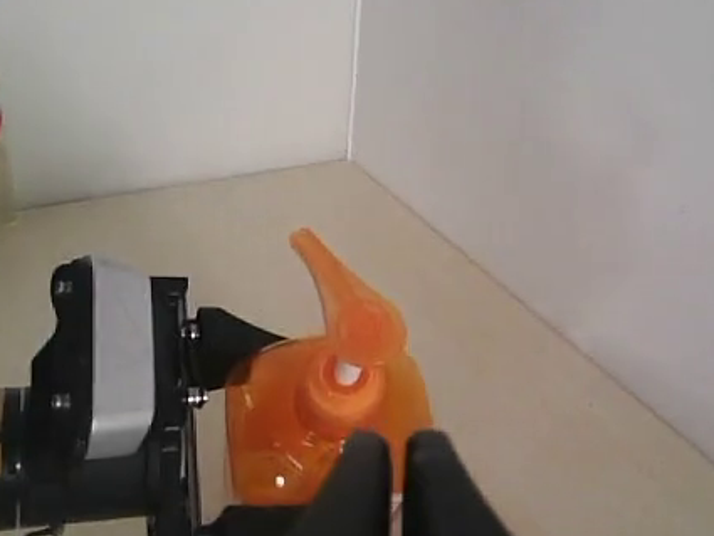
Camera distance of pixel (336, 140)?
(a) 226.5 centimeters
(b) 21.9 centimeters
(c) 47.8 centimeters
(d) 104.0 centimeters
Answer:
d
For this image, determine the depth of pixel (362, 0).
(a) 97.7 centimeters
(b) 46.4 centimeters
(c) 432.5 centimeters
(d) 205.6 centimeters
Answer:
a
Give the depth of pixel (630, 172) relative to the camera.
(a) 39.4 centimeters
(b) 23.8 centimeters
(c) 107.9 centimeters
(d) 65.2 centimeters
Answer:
d
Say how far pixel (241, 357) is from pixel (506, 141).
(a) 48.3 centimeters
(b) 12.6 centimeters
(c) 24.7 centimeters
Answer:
a
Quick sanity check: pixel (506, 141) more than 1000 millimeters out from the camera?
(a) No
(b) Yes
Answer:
a
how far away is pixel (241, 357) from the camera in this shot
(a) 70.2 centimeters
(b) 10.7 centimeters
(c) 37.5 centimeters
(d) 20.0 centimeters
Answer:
c
